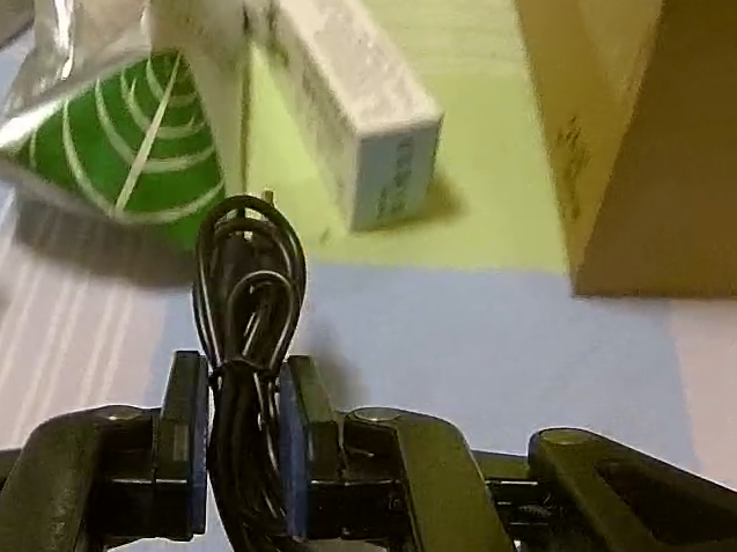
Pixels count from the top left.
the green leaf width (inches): 2
